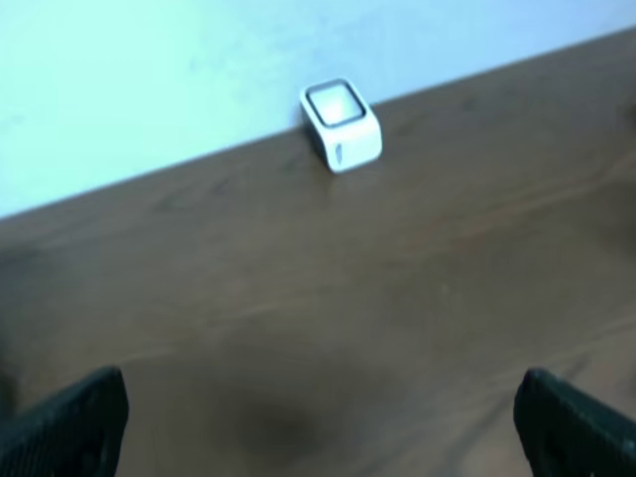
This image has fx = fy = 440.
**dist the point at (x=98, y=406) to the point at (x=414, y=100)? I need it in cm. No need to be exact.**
75 cm.

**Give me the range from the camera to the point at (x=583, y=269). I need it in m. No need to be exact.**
0.48 m.

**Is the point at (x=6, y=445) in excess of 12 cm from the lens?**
No.

